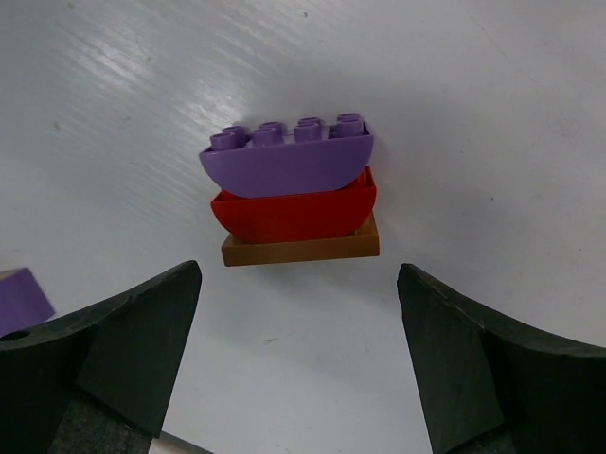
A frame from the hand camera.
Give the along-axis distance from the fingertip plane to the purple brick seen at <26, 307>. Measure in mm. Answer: approximately 11 mm
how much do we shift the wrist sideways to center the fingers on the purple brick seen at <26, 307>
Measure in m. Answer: left 0.149 m
